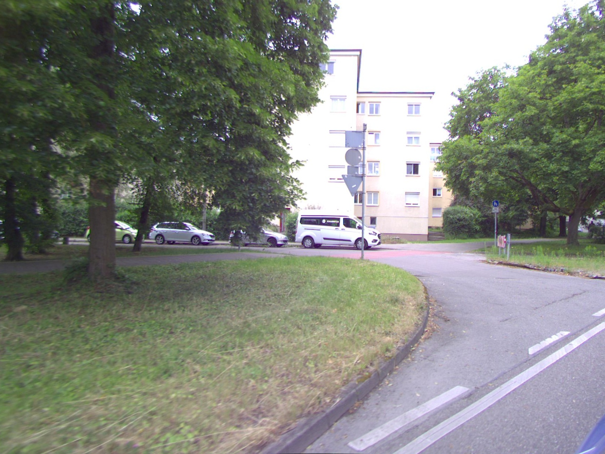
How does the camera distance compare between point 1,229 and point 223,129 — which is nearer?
point 223,129

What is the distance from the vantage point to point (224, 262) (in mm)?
11592

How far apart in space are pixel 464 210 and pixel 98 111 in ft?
123

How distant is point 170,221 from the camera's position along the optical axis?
16490 mm

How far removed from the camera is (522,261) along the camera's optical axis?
1365 cm

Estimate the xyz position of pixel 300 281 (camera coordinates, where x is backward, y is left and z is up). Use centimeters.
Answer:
(-829, 5, -116)

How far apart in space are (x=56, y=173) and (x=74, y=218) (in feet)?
94.2

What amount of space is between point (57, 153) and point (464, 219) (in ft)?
120

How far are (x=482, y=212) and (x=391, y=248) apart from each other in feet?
69.4

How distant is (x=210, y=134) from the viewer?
556cm

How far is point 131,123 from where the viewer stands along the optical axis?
221 inches

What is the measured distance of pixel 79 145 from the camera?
4.69 meters

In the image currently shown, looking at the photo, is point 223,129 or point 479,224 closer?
point 223,129

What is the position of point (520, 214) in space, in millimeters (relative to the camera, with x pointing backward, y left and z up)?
(-38715, -23148, 1287)

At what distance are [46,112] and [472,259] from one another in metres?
15.4

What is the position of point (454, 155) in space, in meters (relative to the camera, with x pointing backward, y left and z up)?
(-21.28, -8.84, 3.96)

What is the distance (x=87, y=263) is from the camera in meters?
7.74

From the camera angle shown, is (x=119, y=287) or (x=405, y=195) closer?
(x=119, y=287)

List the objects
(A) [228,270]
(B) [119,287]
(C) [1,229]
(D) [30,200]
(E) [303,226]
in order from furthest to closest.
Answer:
(E) [303,226] → (D) [30,200] → (C) [1,229] → (A) [228,270] → (B) [119,287]

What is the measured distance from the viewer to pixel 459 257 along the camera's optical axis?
16708 mm

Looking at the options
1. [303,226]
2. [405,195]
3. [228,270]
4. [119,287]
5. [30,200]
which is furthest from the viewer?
[405,195]

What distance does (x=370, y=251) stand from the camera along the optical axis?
1944 centimetres

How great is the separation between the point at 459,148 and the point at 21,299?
20392mm
